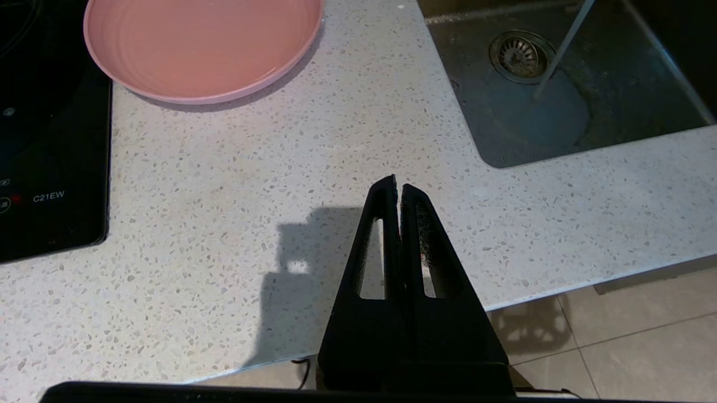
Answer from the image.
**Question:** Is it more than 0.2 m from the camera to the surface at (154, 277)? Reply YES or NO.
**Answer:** YES

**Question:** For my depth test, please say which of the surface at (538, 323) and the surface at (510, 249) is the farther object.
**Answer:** the surface at (538, 323)

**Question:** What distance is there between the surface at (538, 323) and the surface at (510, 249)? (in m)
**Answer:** 0.899 m

